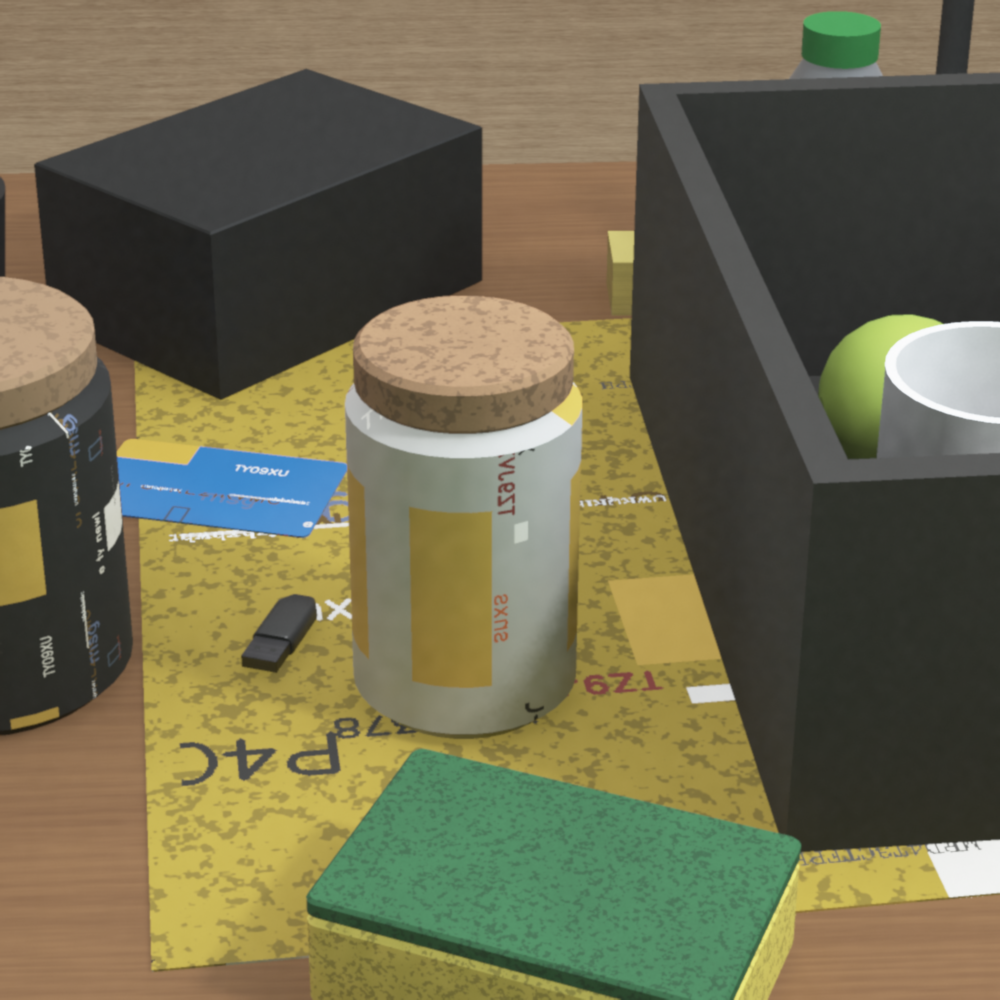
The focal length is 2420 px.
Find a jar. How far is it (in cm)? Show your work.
Pixel: (464, 514)
Endpoints: (463, 296), (463, 738)
Apparent size = 738 - 296 = 442 px
Physical size ≈ 13.2 cm
Distance = focal length × physical size / apparent size = 2420 × 13.2 / 442 = 72.3 cm
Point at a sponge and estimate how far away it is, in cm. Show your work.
Pixel: (546, 895)
Endpoints: (321, 874), (798, 874)
Apparent size = 798 - 321 = 477 px
Physical size ≈ 12.4 cm
Distance = focal length × physical size / apparent size = 2420 × 12.4 / 477 = 62.9 cm
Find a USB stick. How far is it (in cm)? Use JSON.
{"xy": [280, 633], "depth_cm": 76.8}
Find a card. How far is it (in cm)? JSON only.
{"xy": [225, 487], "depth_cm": 86.4}
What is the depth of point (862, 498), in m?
0.628
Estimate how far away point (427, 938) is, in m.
0.600
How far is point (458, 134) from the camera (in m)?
0.976
